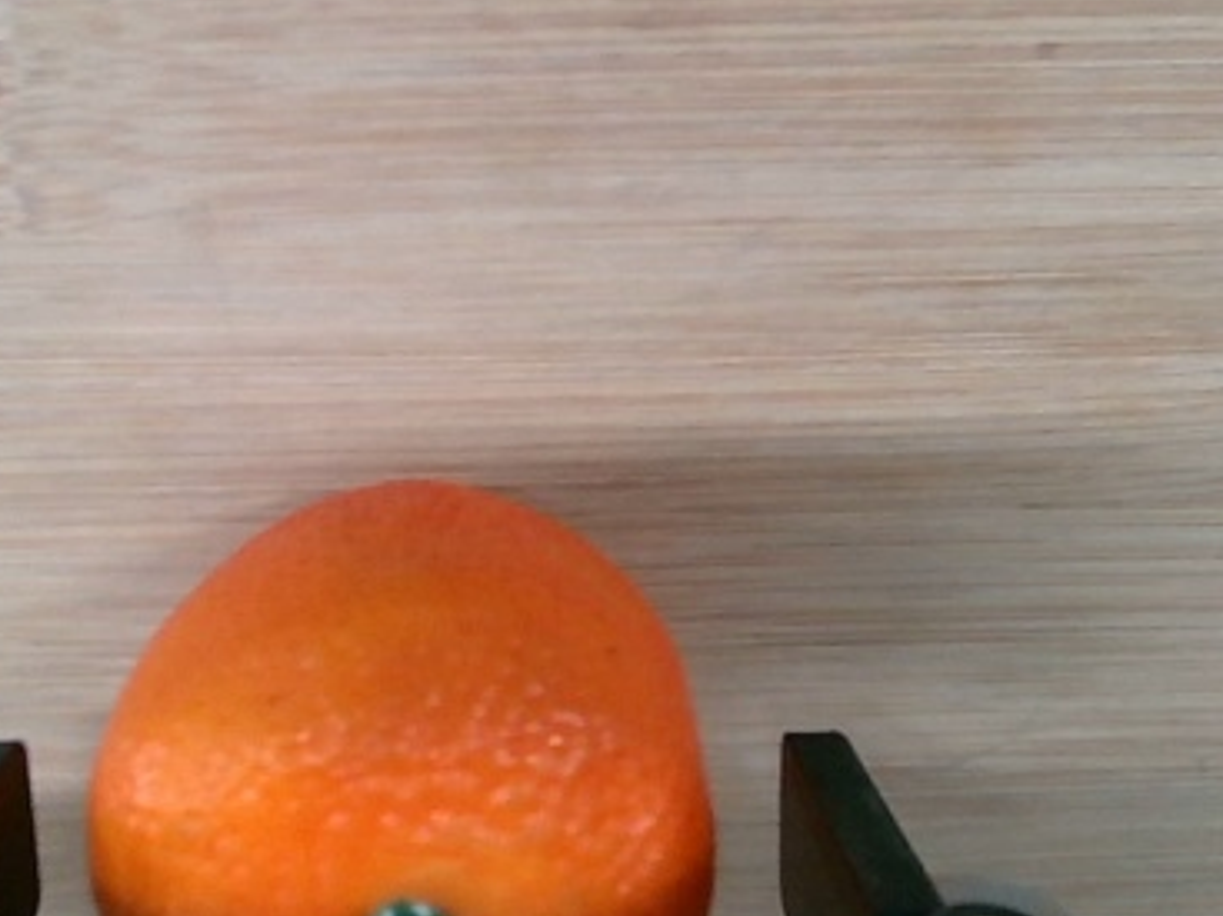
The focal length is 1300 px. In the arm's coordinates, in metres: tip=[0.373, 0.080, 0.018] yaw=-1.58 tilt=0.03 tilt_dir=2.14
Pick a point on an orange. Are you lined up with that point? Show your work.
Orange: at (404, 811)
Where the gripper would land: (412, 821)
Error right in the picture ≈ 0.004 m
Error up in the picture ≈ 0.023 m
Picture right, in the arm's axes = (cos(yaw), sin(yaw)) = (cos(-1.58), sin(-1.58)) = (-0.009, -1.000)
Picture up, in the arm's axes = (-sin(yaw), cos(yaw)) = (1.000, -0.009)
Move = error right * picture right + error up * picture up = 0.004 * (-0.009, -1.000) + 0.023 * (1.000, -0.009) = (0.023, -0.004) m
Goal = tip + move = (0.373, 0.080) + (0.023, -0.004) = (0.396, 0.076) m
Length of the move = sqrt(0.023^2 + (-0.004)^2) = 0.023 m
Lined up (within 0.02 m)? 0.023 >= 0.02, so no
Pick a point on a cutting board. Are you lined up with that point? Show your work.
Cutting board: at (1028, 328)
Where the gripper would land: (412, 821)
Error right in the picture ≈ 0.079 m
Error up in the picture ≈ 0.061 m
Picture right, in the arm's axes = (cos(yaw), sin(yaw)) = (cos(-1.58), sin(-1.58)) = (-0.009, -1.000)
Picture up, in the arm's axes = (-sin(yaw), cos(yaw)) = (1.000, -0.009)
Move = error right * picture right + error up * picture up = 0.079 * (-0.009, -1.000) + 0.061 * (1.000, -0.009) = (0.060, -0.080) m
Goal = tip + move = (0.373, 0.080) + (0.060, -0.080) = (0.433, 0.000) m
Length of the move = sqrt(0.060^2 + (-0.080)^2) = 0.100 m
Lined up (within 0.02 m)? 0.100 >= 0.02, so no
